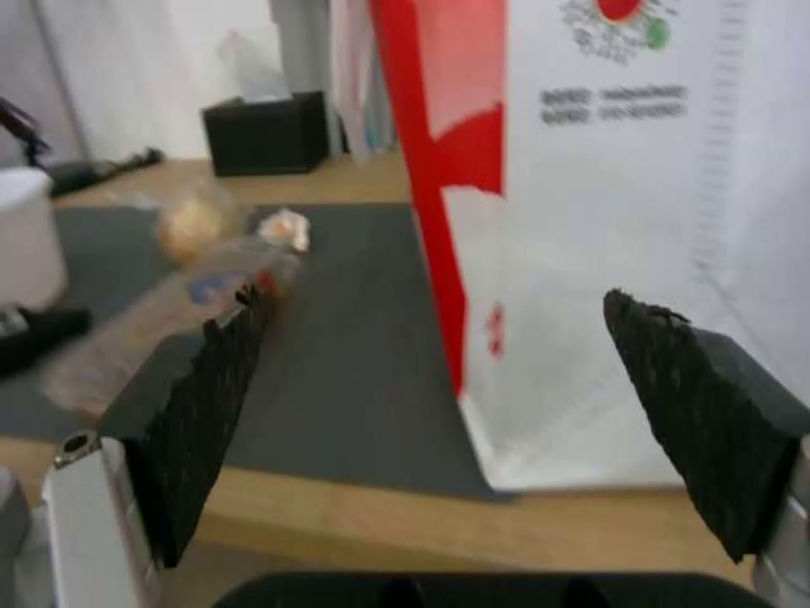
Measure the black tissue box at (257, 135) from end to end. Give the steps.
True size: about 22.5 cm
Edge pixels: (207, 140), (326, 130)
Apparent size = sqrt((326 - 207)^2 + (140 - 130)^2) = 119 px
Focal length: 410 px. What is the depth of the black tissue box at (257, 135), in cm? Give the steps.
Depth = focal length * true size / apparent size = 410 * 22.5 / 119 = 77.5 cm
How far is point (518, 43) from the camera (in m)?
0.170
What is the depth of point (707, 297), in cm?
18.6
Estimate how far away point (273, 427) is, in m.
0.296
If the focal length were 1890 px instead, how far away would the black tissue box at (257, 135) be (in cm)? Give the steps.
Depth = focal length * true size / apparent size = 1890 * 22.5 / 119 = 357.4 cm
